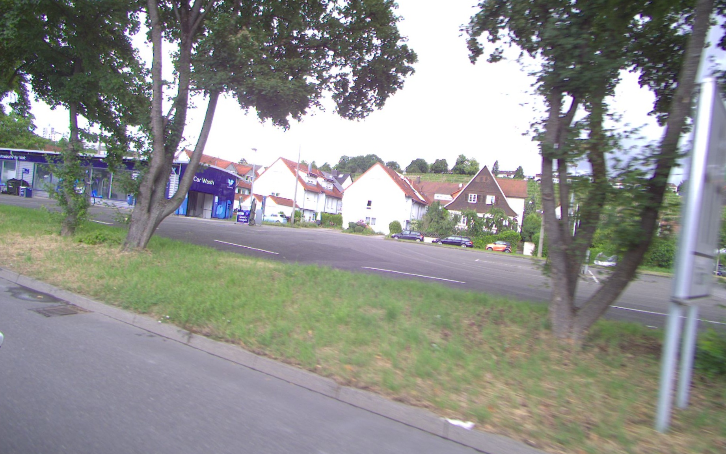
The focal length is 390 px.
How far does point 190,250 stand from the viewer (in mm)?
9452

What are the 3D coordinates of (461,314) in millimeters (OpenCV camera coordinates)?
(1439, 1225, 5648)

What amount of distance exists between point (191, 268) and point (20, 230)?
6339 millimetres

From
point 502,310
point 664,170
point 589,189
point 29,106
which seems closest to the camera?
point 664,170

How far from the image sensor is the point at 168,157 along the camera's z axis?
864 centimetres

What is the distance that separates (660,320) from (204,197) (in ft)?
115

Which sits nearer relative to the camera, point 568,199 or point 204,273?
point 568,199

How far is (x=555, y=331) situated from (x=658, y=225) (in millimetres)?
1630

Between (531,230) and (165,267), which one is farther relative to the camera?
(531,230)

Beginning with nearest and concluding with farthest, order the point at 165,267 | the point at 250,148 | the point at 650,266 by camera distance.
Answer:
the point at 650,266 < the point at 165,267 < the point at 250,148

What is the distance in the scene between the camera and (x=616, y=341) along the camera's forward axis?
4.74 metres

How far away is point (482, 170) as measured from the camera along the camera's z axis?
51.7 metres

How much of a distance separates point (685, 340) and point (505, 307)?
2913 mm

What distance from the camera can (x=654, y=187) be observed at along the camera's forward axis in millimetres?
3789

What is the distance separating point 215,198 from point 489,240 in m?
31.0

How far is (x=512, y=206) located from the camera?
178ft

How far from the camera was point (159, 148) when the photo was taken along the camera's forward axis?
8088 millimetres

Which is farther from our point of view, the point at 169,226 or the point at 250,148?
the point at 250,148

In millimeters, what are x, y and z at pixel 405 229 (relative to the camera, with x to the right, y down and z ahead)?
(6120, 407, 56263)

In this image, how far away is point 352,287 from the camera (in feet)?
21.4

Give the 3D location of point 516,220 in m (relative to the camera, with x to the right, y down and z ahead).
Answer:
(21.44, -0.87, 54.13)

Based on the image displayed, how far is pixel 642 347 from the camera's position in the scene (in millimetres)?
4895

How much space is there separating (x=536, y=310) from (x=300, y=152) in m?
31.6
